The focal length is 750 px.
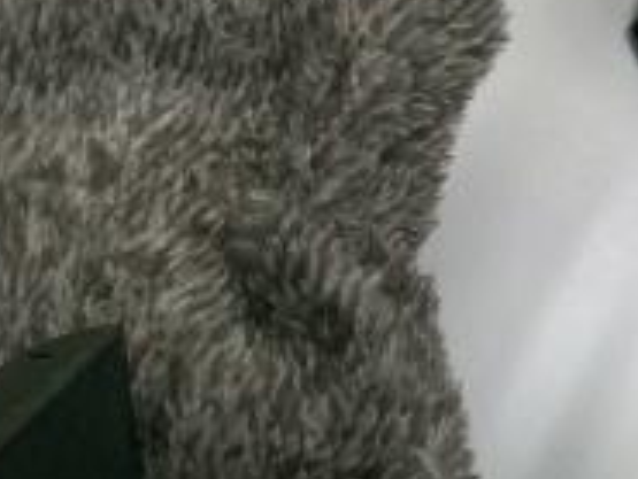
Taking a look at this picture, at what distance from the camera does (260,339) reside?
9.8 cm

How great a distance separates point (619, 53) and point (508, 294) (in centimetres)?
8.5

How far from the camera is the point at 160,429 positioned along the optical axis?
92 millimetres

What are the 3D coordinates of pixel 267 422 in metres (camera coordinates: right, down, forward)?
(-0.006, 0.022, 0.089)

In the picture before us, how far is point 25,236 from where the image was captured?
0.367 ft

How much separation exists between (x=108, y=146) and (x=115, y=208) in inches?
0.49

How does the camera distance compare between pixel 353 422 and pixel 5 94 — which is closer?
pixel 353 422

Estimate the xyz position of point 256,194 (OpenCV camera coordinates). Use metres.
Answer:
(-0.008, -0.006, 0.100)

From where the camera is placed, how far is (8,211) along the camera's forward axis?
0.115m

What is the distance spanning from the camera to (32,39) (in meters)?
0.132

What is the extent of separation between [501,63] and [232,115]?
0.354 ft

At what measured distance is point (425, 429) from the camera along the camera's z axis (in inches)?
3.68

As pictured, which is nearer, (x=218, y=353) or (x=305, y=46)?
(x=218, y=353)

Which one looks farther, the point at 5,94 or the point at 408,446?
the point at 5,94

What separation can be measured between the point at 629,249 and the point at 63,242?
13.0 cm

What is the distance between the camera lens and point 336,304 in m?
0.094

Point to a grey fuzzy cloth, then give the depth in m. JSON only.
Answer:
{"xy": [87, 239], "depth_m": 0.111}

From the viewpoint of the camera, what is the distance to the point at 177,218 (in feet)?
0.371
